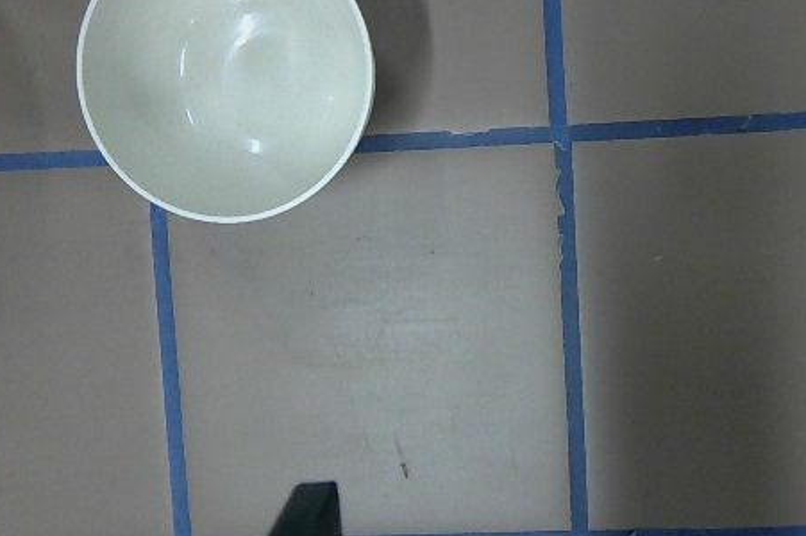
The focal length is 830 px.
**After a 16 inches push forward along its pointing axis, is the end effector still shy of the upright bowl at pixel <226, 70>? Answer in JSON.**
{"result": false}

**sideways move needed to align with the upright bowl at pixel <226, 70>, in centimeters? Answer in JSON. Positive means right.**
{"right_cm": -18}

